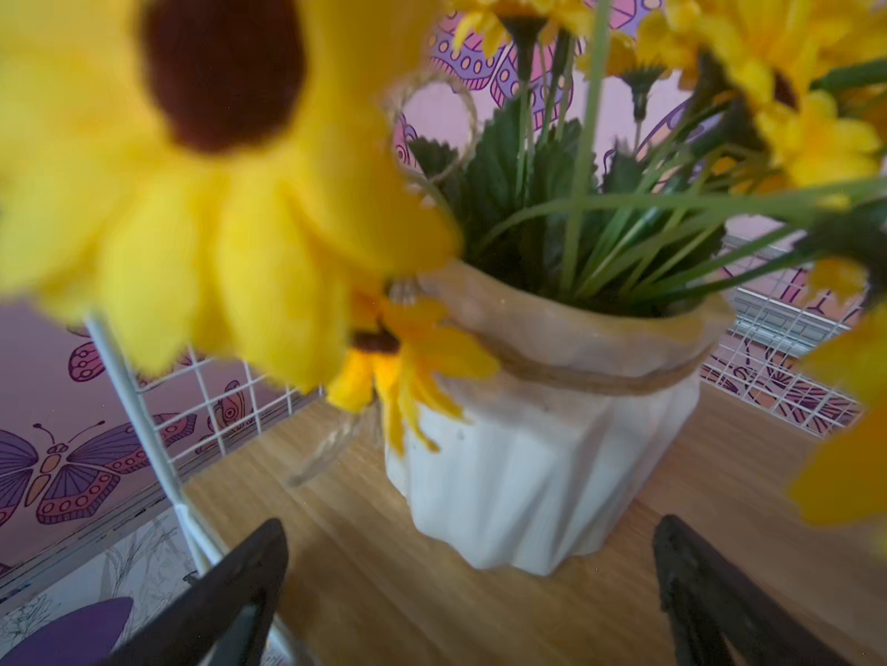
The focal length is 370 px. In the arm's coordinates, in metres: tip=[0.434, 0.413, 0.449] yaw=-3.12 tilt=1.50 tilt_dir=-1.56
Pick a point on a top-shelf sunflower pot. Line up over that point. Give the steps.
Top-shelf sunflower pot: pixel (540, 478)
Spot straight below the gripper: (472, 540)
Offset right in the picture ≈ 0.012 m
Offset up in the picture ≈ -0.001 m
Picture right, in the arm's axes = (cos(yaw), sin(yaw)) = (cos(-3.12), sin(-3.12)) = (-1.000, -0.022)
Picture up, in the arm's axes = (-sin(yaw), cos(yaw)) = (0.022, -1.000)
Move = offset right * picture right + offset up * picture up = 0.012 * (-1.000, -0.022) + (-0.001) * (0.022, -1.000) = (-0.012, 0.001) m
Target = tip + move = (0.434, 0.413) + (-0.012, 0.001) = (0.422, 0.414) m
Distance to move = sqrt((-0.012)^2 + 0.001^2) = 0.012 m
Lined up before moving (within 0.02 m)? 0.012 < 0.02, so yes
